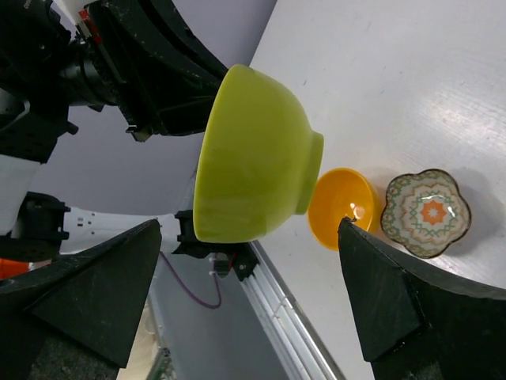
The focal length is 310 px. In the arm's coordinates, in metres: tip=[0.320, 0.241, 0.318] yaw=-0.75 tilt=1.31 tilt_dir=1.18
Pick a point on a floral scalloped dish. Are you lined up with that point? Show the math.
Floral scalloped dish: pixel (425, 212)
Going straight down, the gripper lands at: (484, 249)
Gap right in the image ≈ -0.052 m
Gap up in the image ≈ 0.046 m
Image right, in the arm's axes = (cos(yaw), sin(yaw)) = (cos(-0.75), sin(-0.75)) = (0.732, -0.682)
Image up, in the arm's axes = (-sin(yaw), cos(yaw)) = (0.682, 0.732)
Move = gap right × image right + gap up × image up = -0.052 × (0.732, -0.682) + 0.046 × (0.682, 0.732) = (-0.007, 0.069) m
New position = tip + move = (0.320, 0.241) + (-0.007, 0.069) = (0.313, 0.310) m
Distance to move = √((-0.007)² + 0.069²) = 0.069 m
Lined up (within 0.02 m)? 0.069 ≥ 0.02, so no
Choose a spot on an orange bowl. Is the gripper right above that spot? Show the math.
Orange bowl: pixel (340, 207)
Going straight down, the gripper lands at: (484, 249)
Gap right in the image ≈ -0.167 m
Gap up in the image ≈ 0.067 m
Image right, in the arm's axes = (cos(yaw), sin(yaw)) = (cos(-0.75), sin(-0.75)) = (0.732, -0.682)
Image up, in the arm's axes = (-sin(yaw), cos(yaw)) = (0.682, 0.732)
Move = gap right × image right + gap up × image up = -0.167 × (0.732, -0.682) + 0.067 × (0.682, 0.732) = (-0.077, 0.163) m
New position = tip + move = (0.320, 0.241) + (-0.077, 0.163) = (0.243, 0.404) m
Distance to move = √((-0.077)² + 0.163²) = 0.180 m
Lined up (within 0.02 m)? 0.180 ≥ 0.02, so no
